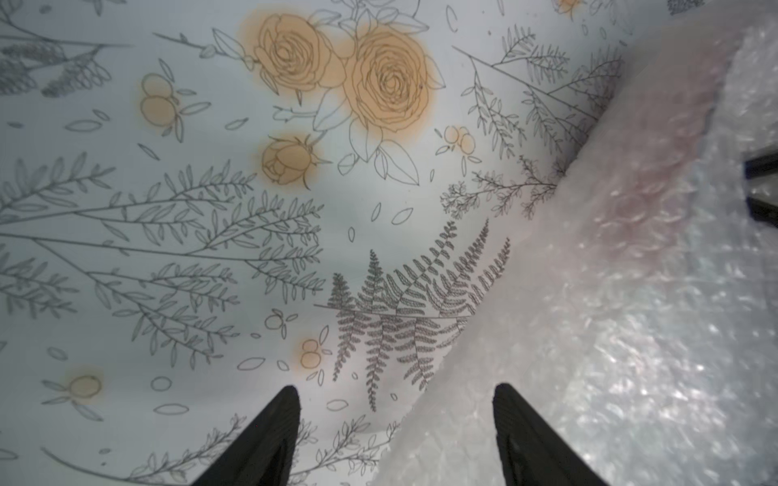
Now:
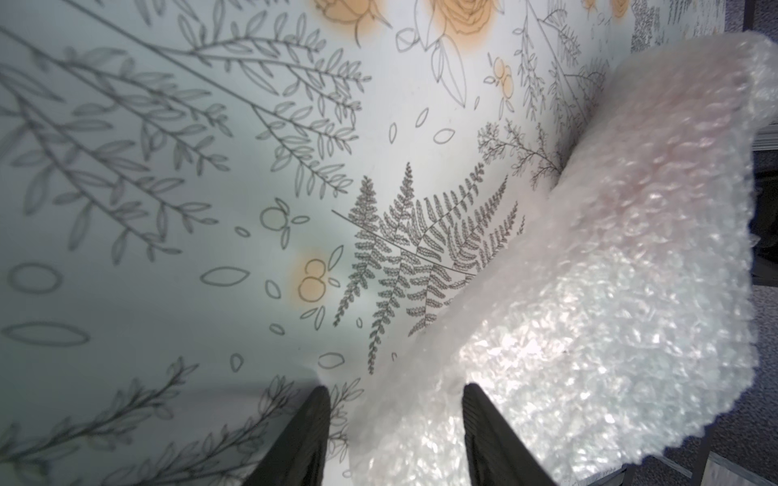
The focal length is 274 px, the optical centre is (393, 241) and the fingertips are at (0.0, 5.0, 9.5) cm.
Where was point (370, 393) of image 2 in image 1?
[376, 425]
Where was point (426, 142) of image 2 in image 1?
[384, 228]
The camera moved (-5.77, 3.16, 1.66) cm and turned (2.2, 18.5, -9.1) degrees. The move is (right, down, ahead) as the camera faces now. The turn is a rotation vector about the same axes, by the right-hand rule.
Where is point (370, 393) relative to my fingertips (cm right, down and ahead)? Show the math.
In image 1: (376, 425)
Lens distortion: small
Without the rotation = (376, 425) rotated by (-2.2, -18.5, 9.1) degrees = (245, 447)
Disparity in x = 245 - 370 = -125 px
Pixels from centre = 245 - 393 = -148 px
Depth = (focal length × move right - pixels from centre × move ahead) / disparity = (274 × (-5.77) - (-148) × 1.66) / (-125) = (-1580.98 - (-245.68)) / (-125) = -1335.3 / (-125) = 10.7 cm
Right of the camera ≈ -0.9 cm
Down from the camera ≈ 5.6 cm
From the fingertips = (right, down, depth) - fingertips = (-0.9, 5.6, 10.7) - (0.0, 5.0, 9.5) = (-0.9, 0.6, 1.2) cm
If I closed now, would that point be between the fingertips? maybe
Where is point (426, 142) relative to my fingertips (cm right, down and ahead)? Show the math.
In image 1: (384, 228)
Lens distortion: small
Without the rotation = (384, 228) rotated by (-2.2, -18.5, 9.1) degrees = (293, 229)
Disparity in x = 293 - 426 = -133 px
Pixels from centre = 293 - 393 = -100 px
Depth = (focal length × move right - pixels from centre × move ahead) / disparity = (274 × (-5.77) - (-100) × 1.66) / (-133) = (-1580.98 - (-166)) / (-133) = -1414.98 / (-133) = 10.6 cm
Right of the camera ≈ 1.3 cm
Down from the camera ≈ -3.6 cm
From the fingertips = (right, down, depth) - fingertips = (1.3, -3.6, 10.6) - (0.0, 5.0, 9.5) = (1.3, -8.6, 1.1) cm
If I closed now, would that point be between the fingertips? no
